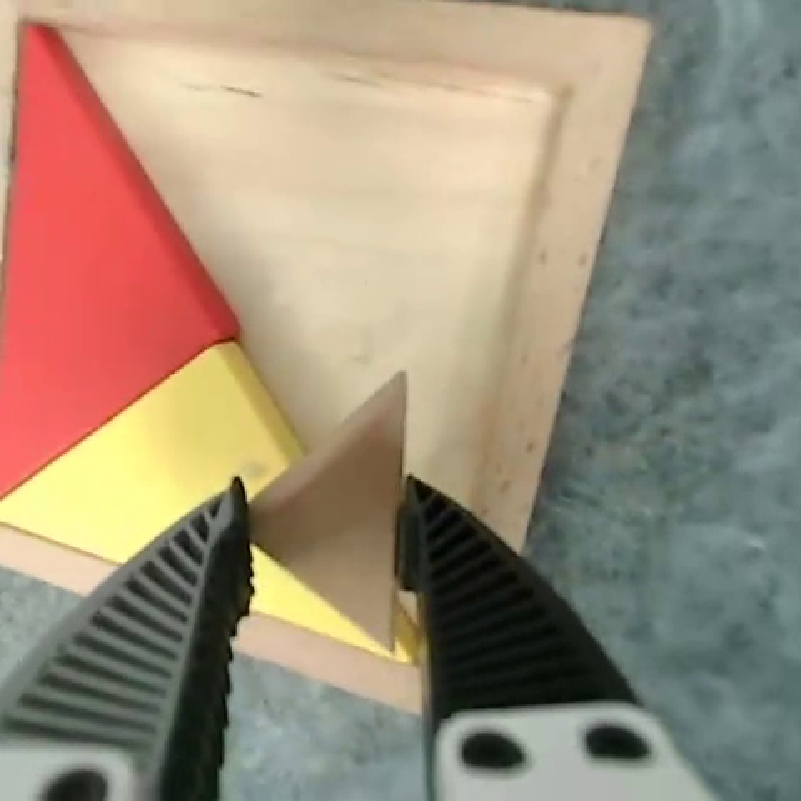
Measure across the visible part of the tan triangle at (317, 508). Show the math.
True size ≈ 2.4 cm
Edges: (250, 506), (397, 512)
Apparent size = sqrt((397 - 250)^2 + (512 - 506)^2) = 147 px
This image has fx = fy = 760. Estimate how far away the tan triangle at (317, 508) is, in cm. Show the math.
Depth = focal length * true size / apparent size = 760 * 2.4 / 147 = 12.4 cm
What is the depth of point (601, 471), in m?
0.143
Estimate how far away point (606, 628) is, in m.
0.150
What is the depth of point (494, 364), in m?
0.150
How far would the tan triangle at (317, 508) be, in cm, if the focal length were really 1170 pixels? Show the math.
Depth = focal length * true size / apparent size = 1170 * 2.4 / 147 = 19.1 cm
